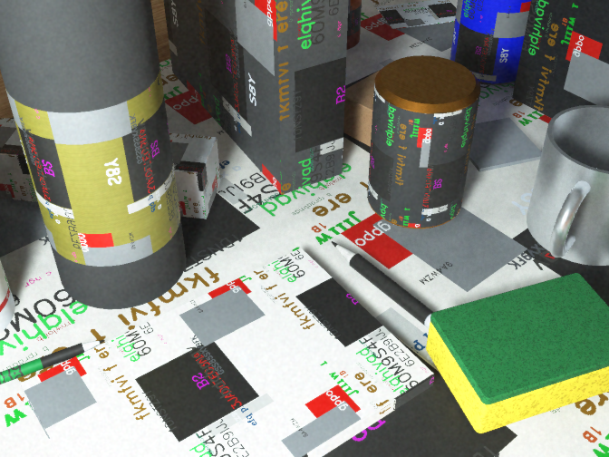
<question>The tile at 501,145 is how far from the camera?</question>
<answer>The depth is 672 mm.</answer>
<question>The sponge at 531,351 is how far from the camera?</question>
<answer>The depth is 461 mm.</answer>
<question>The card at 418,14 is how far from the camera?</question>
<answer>The depth is 865 mm.</answer>
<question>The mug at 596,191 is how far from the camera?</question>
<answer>The depth is 524 mm.</answer>
